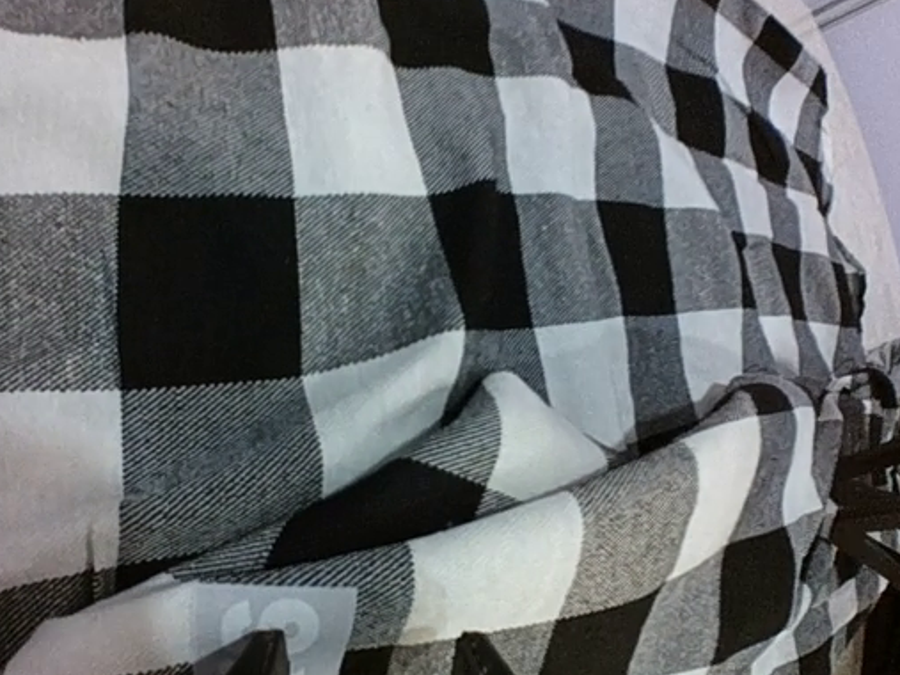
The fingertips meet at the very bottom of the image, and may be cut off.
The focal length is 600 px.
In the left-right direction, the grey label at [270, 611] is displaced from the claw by 17 mm left.
